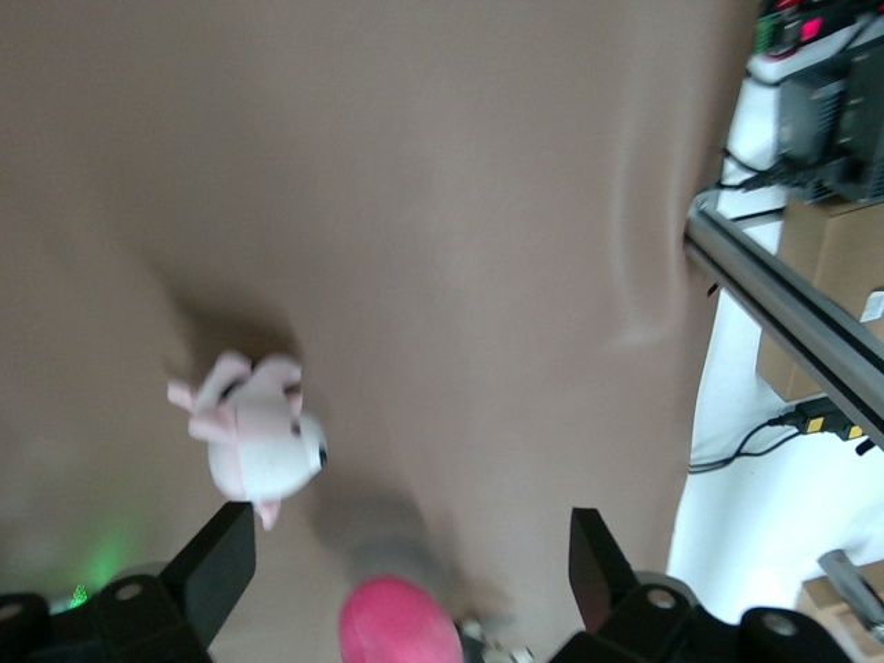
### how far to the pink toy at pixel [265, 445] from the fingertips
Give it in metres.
0.367 m

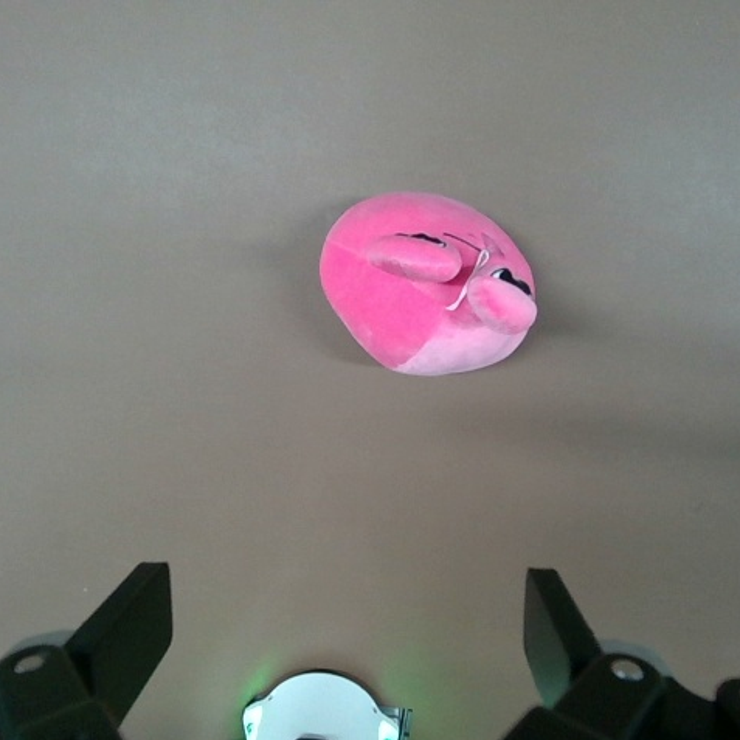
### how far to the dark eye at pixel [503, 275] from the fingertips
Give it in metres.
0.300 m

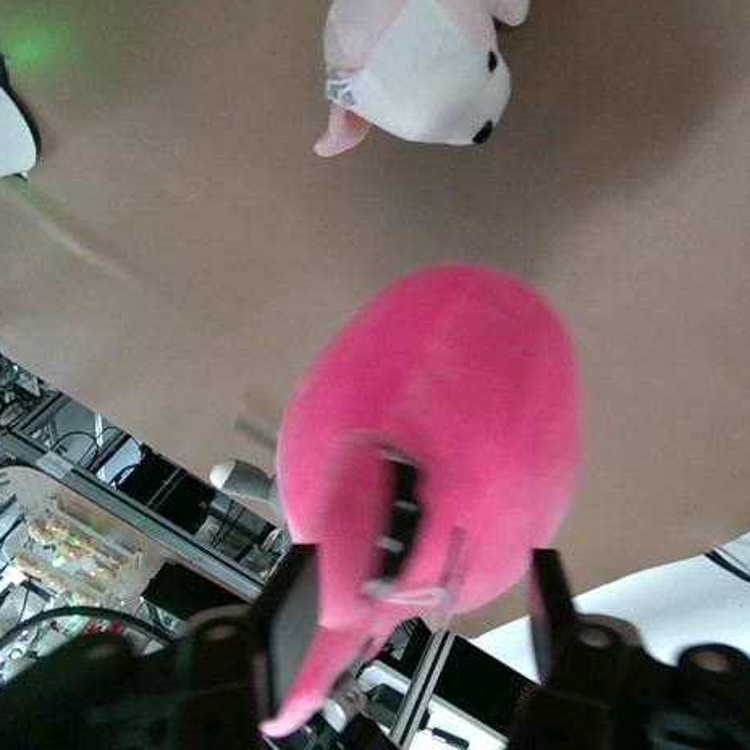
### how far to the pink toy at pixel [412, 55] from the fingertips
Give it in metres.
0.265 m

